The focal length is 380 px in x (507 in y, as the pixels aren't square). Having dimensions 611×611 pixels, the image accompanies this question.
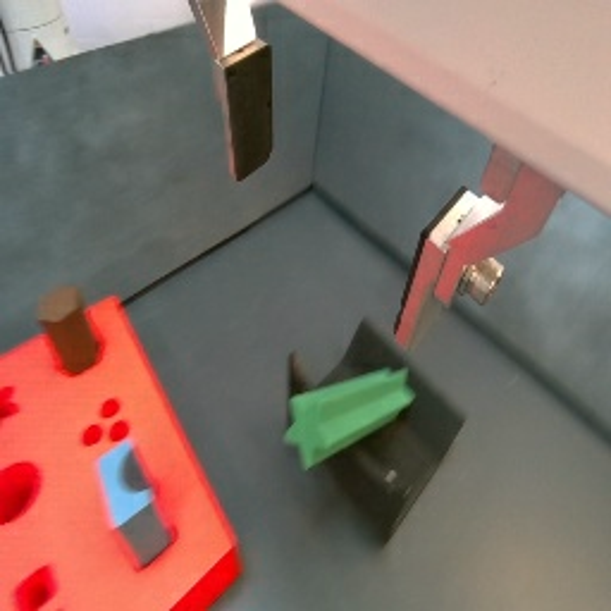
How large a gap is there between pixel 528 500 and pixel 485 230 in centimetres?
31.1

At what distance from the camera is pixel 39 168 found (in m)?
0.389

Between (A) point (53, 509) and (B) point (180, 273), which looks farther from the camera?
(B) point (180, 273)

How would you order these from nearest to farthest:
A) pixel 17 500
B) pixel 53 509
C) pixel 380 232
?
1. pixel 53 509
2. pixel 17 500
3. pixel 380 232

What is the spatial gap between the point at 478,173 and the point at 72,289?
438mm

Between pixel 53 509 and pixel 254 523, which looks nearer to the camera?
pixel 53 509

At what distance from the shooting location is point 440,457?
0.333 metres

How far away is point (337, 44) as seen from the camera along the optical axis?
0.567 meters

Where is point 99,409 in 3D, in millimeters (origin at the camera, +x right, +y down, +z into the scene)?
(-163, 62, 304)

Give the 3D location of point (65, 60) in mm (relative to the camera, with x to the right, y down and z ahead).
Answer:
(-254, -203, 404)

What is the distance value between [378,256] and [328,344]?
13.7 centimetres

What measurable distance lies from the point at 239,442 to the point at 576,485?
306mm

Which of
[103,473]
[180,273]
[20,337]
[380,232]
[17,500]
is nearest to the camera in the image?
[103,473]

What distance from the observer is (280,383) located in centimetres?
38.5

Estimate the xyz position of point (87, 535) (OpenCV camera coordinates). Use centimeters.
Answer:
(-14.4, 11.7, 25.3)

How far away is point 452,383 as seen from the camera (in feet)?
1.277

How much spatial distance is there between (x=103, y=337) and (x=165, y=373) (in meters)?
0.067

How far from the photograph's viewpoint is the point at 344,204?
0.531 metres

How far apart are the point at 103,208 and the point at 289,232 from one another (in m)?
0.229

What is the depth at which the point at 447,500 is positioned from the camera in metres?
0.323

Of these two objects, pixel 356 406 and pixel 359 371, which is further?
pixel 359 371

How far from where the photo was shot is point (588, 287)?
377mm

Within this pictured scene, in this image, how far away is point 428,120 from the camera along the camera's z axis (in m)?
0.483
